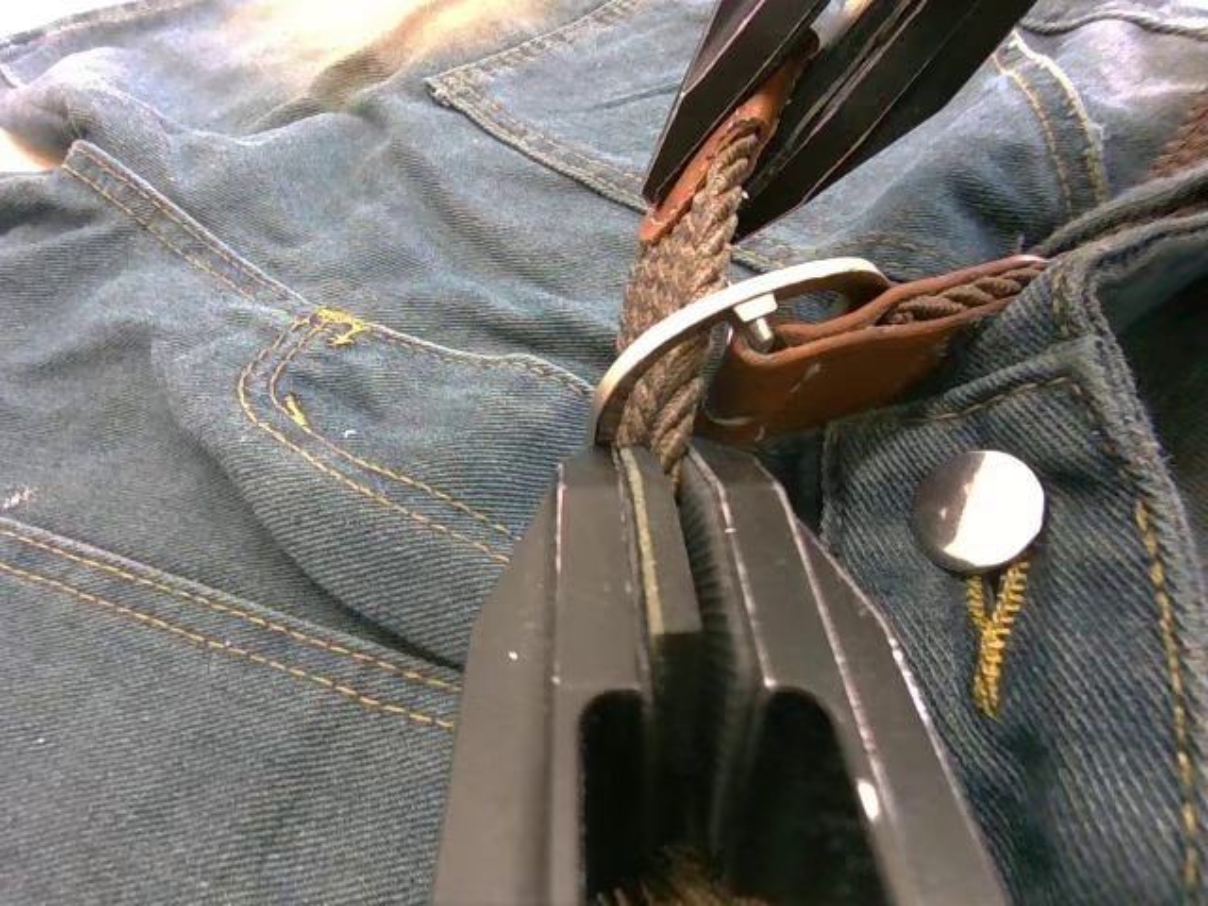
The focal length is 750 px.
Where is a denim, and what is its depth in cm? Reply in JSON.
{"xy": [312, 272], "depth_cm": 19.0}
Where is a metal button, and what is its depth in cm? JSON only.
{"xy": [978, 508], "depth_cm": 8.5}
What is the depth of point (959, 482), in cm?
8.9
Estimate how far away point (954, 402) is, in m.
0.10
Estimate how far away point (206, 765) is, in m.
0.11
